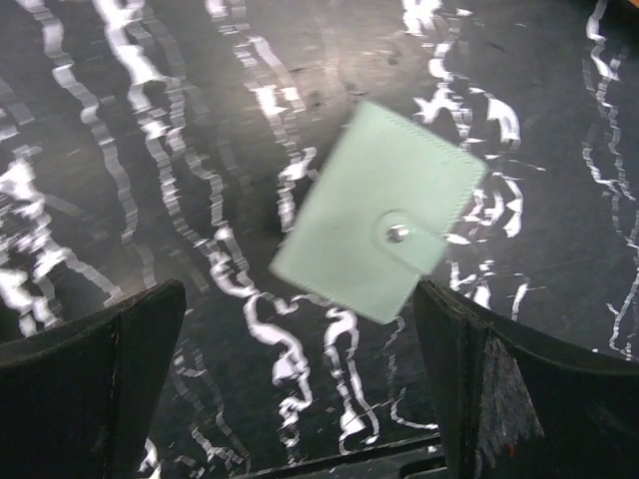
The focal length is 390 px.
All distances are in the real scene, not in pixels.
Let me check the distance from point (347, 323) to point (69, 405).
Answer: around 18.4 centimeters
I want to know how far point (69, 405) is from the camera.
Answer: around 7.7 centimeters
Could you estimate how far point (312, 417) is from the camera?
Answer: around 26.7 centimeters
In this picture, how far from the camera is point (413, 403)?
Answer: around 26.3 centimeters
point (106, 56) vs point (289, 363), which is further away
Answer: point (289, 363)
